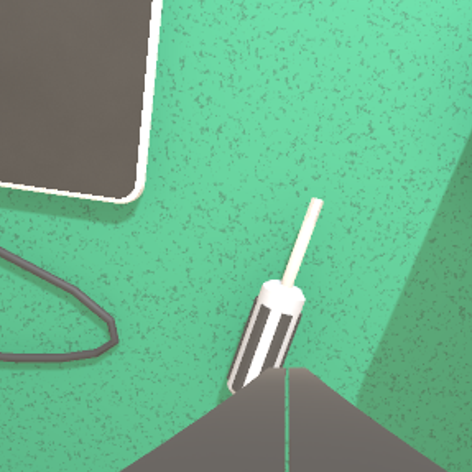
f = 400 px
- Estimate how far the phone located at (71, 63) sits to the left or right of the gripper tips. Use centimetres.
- 9.2 centimetres to the left.
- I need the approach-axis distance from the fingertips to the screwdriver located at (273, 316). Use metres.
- 0.058 metres.
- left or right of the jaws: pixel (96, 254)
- Left.
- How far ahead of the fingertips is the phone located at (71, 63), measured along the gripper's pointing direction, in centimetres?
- 6.8 centimetres.
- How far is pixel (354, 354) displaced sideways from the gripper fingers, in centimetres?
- 3.3 centimetres to the right.
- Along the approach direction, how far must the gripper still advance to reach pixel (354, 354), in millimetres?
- 81 millimetres.
